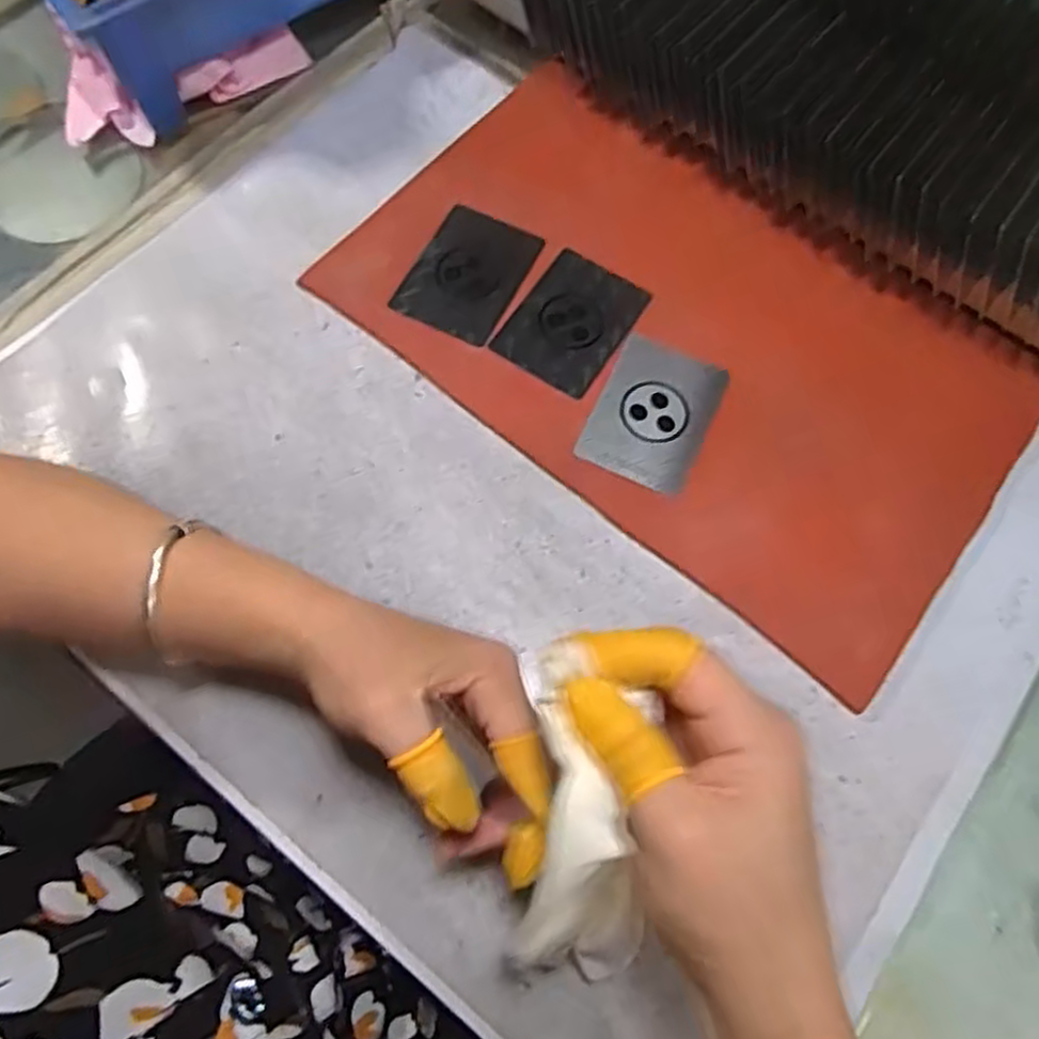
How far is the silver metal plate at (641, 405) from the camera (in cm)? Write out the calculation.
Opposite edges: (678, 350), (622, 478)
Physical size ≈ 7.7 cm
Size in the image = √((678 − 622)² + (478 − 350)²) = 140 px
Focal length ≈ 790 px
Distance from the camera = focal length × physical size / size in the image = 790 × 7.7 / 140 = 43.5 cm
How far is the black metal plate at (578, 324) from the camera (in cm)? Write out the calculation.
Opposite edges: (607, 269), (532, 376)
Physical size ≈ 7.5 cm
Size in the image = √((607 − 532)² + (376 − 269)²) = 131 px
Distance from the camera = focal length × physical size / size in the image = 790 × 7.5 / 131 = 45.2 cm
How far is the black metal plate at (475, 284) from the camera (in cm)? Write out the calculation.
Opposite edges: (498, 219), (434, 329)
Physical size ≈ 7.5 cm
Size in the image = √((498 − 434)² + (329 − 219)²) = 127 px
Distance from the camera = focal length × physical size / size in the image = 790 × 7.5 / 127 = 46.7 cm
